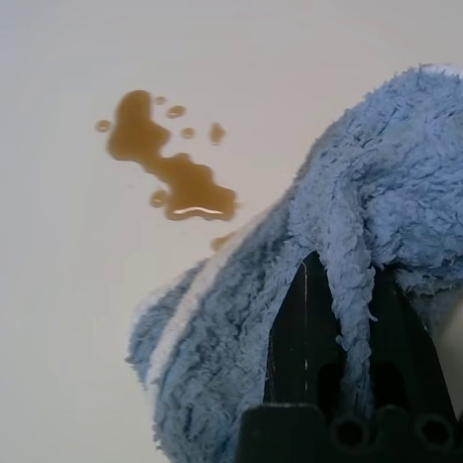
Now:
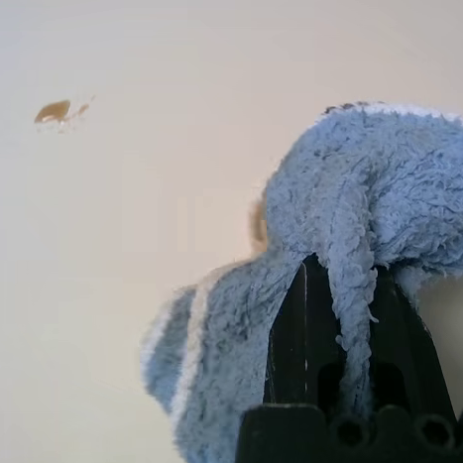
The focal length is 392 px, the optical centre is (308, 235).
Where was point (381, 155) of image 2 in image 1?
moved
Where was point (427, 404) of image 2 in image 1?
on the gripper
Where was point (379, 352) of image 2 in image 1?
on the gripper
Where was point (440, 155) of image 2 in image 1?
moved
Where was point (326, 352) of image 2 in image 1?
on the gripper
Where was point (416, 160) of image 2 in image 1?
moved
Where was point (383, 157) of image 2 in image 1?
moved
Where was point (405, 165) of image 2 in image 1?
moved
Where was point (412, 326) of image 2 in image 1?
on the gripper
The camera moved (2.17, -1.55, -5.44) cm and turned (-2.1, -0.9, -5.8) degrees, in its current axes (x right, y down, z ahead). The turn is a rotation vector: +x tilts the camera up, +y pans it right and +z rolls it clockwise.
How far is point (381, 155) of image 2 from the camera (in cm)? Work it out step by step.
Match in image 1: it moved, so can't triangulate
Depth by eye: about 11.2 cm
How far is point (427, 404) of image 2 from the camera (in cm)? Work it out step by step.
Match in image 1: it moves with the camera, so can't triangulate
Depth by eye: about 7.3 cm
